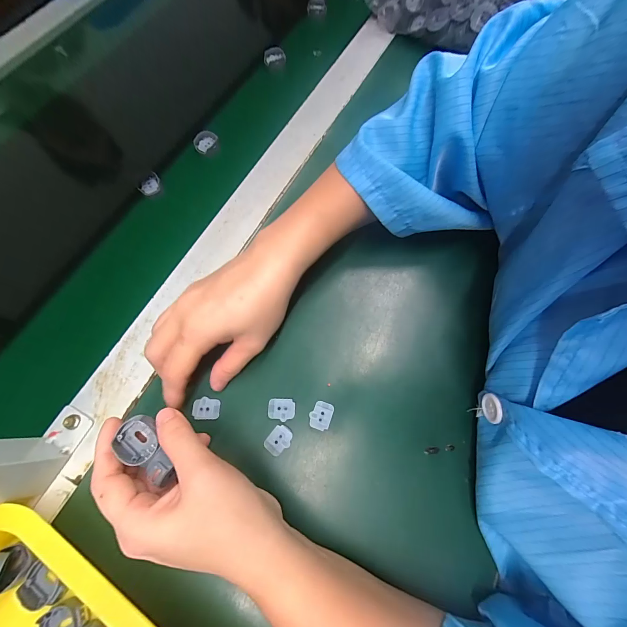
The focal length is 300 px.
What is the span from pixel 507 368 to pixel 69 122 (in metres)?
1.199

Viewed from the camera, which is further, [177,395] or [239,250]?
[239,250]

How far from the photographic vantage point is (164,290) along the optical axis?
0.940 feet

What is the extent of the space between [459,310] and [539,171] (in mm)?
117

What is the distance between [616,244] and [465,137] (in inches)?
4.82

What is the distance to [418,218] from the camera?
255 mm

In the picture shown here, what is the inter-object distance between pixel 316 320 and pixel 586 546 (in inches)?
8.54

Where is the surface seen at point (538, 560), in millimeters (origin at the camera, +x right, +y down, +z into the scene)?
(129, 142, 172)

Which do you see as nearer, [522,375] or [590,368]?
[590,368]

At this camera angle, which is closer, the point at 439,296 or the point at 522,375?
the point at 522,375

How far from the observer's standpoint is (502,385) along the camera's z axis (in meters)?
0.209

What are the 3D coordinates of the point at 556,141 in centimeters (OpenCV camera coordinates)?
(15.0, -10.6, 18.5)

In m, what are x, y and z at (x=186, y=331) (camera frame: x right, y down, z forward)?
(-0.085, 0.012, 0.200)

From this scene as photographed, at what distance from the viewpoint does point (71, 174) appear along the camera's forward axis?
3.116 ft

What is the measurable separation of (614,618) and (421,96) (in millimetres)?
341

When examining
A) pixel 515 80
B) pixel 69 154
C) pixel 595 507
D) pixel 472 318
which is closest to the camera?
pixel 595 507

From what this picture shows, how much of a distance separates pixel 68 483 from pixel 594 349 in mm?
363

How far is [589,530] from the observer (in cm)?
16.1

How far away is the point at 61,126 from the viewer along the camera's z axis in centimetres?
85.1

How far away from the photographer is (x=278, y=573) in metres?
0.158

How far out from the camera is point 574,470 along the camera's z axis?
16.0cm

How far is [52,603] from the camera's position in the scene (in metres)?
0.197

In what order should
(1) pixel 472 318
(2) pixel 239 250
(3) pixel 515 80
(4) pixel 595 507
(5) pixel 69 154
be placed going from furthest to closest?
(5) pixel 69 154 → (2) pixel 239 250 → (1) pixel 472 318 → (3) pixel 515 80 → (4) pixel 595 507
